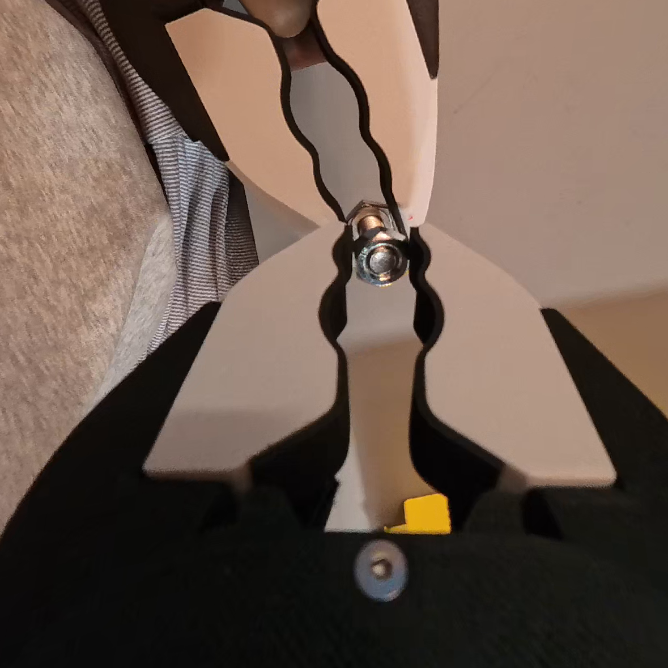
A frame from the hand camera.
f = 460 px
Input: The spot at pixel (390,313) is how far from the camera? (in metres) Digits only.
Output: 0.314
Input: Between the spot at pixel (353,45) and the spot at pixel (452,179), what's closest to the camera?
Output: spot at pixel (353,45)
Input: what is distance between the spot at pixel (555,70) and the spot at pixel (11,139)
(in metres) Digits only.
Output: 0.302
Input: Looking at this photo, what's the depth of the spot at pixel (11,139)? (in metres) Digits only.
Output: 0.236
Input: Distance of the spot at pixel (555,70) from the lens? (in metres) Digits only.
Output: 0.240
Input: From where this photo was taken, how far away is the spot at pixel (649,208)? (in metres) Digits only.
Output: 0.280
